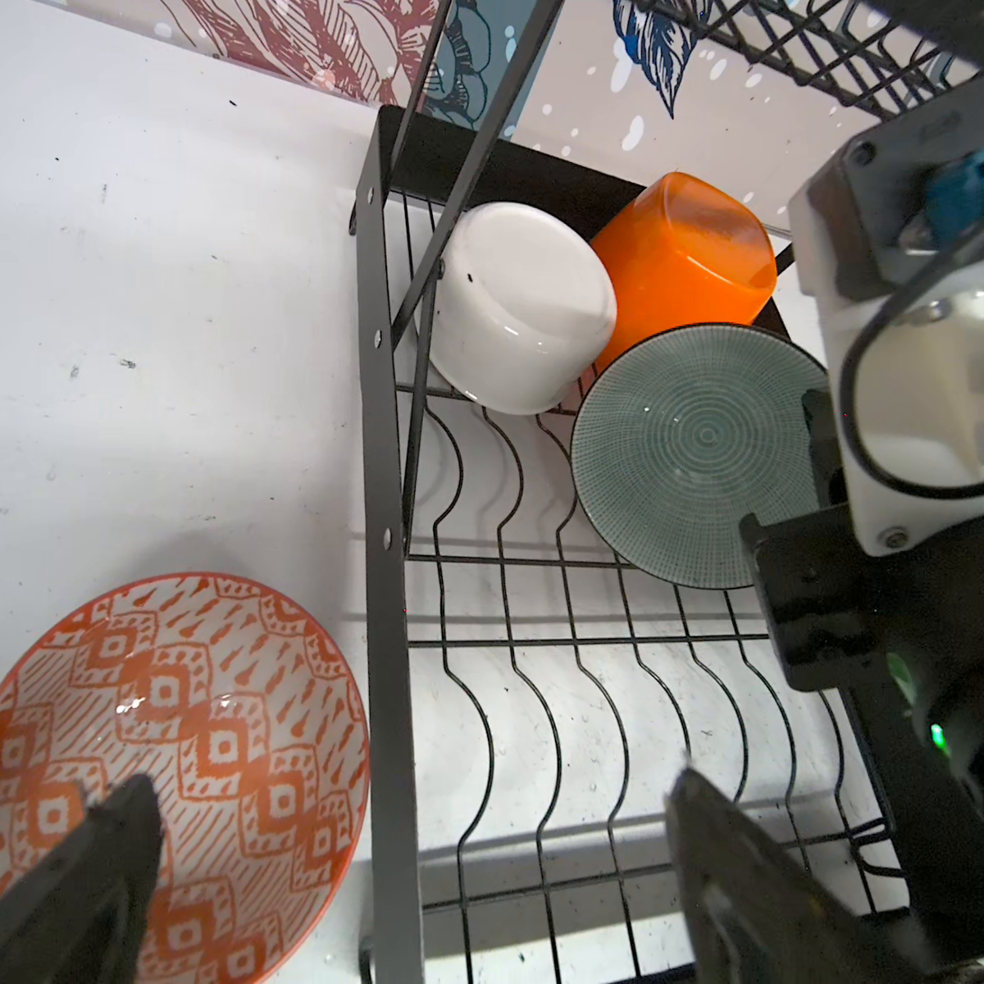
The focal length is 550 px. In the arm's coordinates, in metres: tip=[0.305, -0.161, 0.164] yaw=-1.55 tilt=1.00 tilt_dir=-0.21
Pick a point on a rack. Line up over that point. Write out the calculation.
Rack: at (382, 511)
Where the gripper would land: (283, 803)
Gap right in the image ≈ 0.026 m
Gap up in the image ≈ 0.101 m
Image right, in the arm's axes = (cos(yaw), sin(yaw)) = (cos(-1.55), sin(-1.55)) = (0.021, -1.000)
Image up, in the arm's axes = (-sin(yaw), cos(yaw)) = (1.000, 0.021)
Move = gap right × image right + gap up × image up = 0.026 × (0.021, -1.000) + 0.101 × (1.000, 0.021) = (0.102, -0.024) m
Target = tip + move = (0.305, -0.161) + (0.102, -0.024) = (0.407, -0.185) m
Length of the move = √(0.102² + (-0.024)²) = 0.105 m
Lined up before the move (within 0.02 m)? 0.105 ≥ 0.02, so no
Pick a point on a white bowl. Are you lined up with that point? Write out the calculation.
White bowl: at (521, 314)
Where the gripper would land: (283, 803)
Gap right in the image ≈ 0.087 m
Gap up in the image ≈ 0.199 m
Image right, in the arm's axes = (cos(yaw), sin(yaw)) = (cos(-1.55), sin(-1.55)) = (0.021, -1.000)
Image up, in the arm's axes = (-sin(yaw), cos(yaw)) = (1.000, 0.021)
Move = gap right × image right + gap up × image up = 0.087 × (0.021, -1.000) + 0.199 × (1.000, 0.021) = (0.201, -0.083) m
Target = tip + move = (0.305, -0.161) + (0.201, -0.083) = (0.506, -0.244) m
Length of the move = √(0.201² + (-0.083)²) = 0.217 m
Lined up (within 0.02 m)? 0.217 ≥ 0.02, so no
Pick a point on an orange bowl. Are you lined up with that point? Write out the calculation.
Orange bowl: at (683, 255)
Where the gripper would land: (283, 803)
Gap right in the image ≈ 0.180 m
Gap up in the image ≈ 0.247 m
Image right, in the arm's axes = (cos(yaw), sin(yaw)) = (cos(-1.55), sin(-1.55)) = (0.021, -1.000)
Image up, in the arm's axes = (-sin(yaw), cos(yaw)) = (1.000, 0.021)
Move = gap right × image right + gap up × image up = 0.180 × (0.021, -1.000) + 0.247 × (1.000, 0.021) = (0.251, -0.175) m
Target = tip + move = (0.305, -0.161) + (0.251, -0.175) = (0.556, -0.336) m
Length of the move = √(0.251² + (-0.175)²) = 0.306 m
Lined up (within 0.02 m)? 0.306 ≥ 0.02, so no
